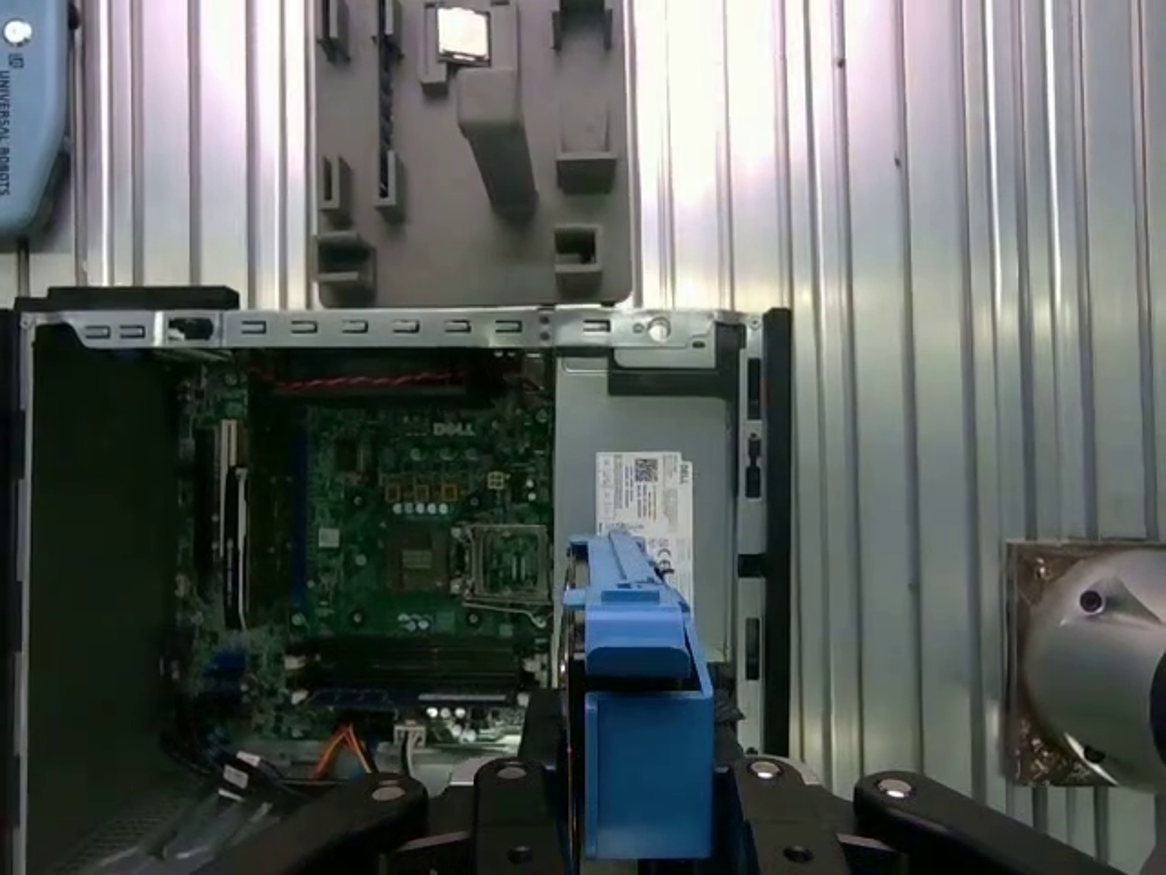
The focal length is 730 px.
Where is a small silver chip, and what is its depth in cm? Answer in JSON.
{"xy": [463, 28], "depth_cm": 47.2}
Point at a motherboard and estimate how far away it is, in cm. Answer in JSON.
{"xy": [367, 538], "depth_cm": 46.3}
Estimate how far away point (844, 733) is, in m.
0.479
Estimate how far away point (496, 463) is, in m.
0.463
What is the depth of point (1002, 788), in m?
0.478
